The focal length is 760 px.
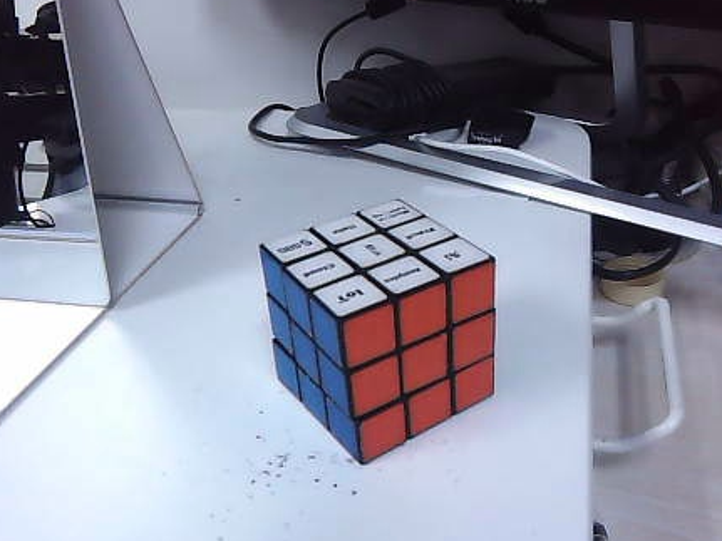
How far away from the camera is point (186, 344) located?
0.309 m

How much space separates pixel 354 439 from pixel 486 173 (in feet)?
0.711

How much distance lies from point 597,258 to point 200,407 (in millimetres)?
238

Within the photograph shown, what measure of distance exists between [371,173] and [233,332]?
16.9 cm

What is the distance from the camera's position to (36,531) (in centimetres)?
22.7

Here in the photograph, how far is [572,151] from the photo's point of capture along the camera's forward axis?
1.460 ft

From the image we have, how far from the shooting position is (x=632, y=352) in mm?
364

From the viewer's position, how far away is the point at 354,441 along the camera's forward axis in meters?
0.240

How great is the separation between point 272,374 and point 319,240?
2.47 inches

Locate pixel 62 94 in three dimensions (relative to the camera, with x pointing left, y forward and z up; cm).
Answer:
(11.8, 30.2, 6.9)

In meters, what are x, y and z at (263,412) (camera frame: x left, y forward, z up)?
(0.035, 0.269, -0.051)

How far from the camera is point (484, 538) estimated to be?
0.710 ft

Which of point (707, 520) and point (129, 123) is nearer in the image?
point (707, 520)

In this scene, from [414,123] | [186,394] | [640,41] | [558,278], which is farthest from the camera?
[414,123]

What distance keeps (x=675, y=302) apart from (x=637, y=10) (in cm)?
15.2

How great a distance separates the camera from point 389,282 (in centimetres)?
23.0

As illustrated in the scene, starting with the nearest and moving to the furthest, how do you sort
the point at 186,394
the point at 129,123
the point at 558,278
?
the point at 186,394, the point at 558,278, the point at 129,123

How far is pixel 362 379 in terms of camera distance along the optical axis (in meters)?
0.229

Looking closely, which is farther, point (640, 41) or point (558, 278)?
point (640, 41)

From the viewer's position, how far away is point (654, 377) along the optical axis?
0.344 metres

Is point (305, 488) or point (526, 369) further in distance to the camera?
point (526, 369)

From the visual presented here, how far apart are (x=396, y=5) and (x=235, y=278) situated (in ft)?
0.960

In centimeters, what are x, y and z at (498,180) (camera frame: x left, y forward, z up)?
(-7.4, 41.1, 4.8)
